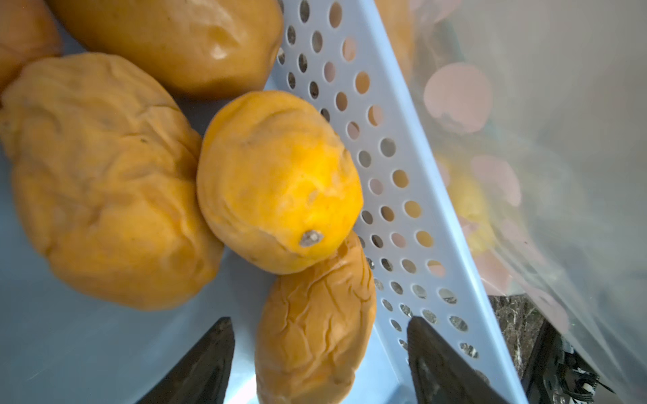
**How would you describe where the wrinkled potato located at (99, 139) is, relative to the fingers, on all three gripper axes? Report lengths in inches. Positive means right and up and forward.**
(-2.6, 2.9, 0.3)

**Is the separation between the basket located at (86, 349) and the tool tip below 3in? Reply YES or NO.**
NO

